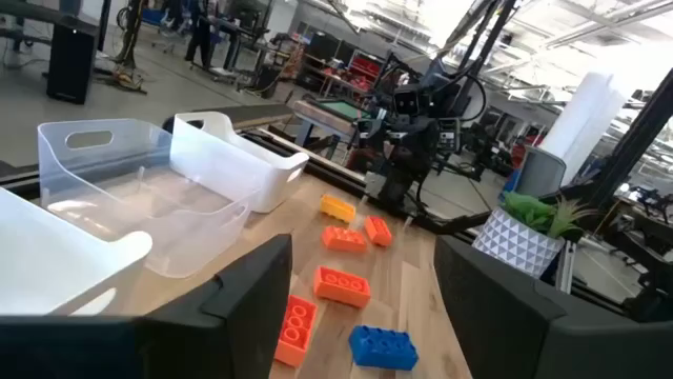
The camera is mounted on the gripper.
Find the gripper displacement, left-right and up-down in the camera view, that aligns it with the blue block seen at (382, 347).
Options: 31 mm to the left, 194 mm down | 31 mm to the left, 194 mm up | 31 mm to the right, 194 mm down | 31 mm to the right, 194 mm up
31 mm to the right, 194 mm down
Find the gripper displacement, left-right and up-down in the camera view, that aligns it with the orange three-stud block seen at (342, 287).
Options: 7 mm to the left, 178 mm up | 7 mm to the left, 178 mm down
7 mm to the left, 178 mm down
how much further does the gripper need to advance to be level with the blue block seen at (382, 347)
Options: 328 mm | 110 mm | 158 mm | 228 mm
158 mm
Project the fingertip-to-orange three-stud block seen at (342, 287) vector onto the approach axis: how long is it?
Options: 230 mm | 117 mm | 323 mm | 164 mm
230 mm
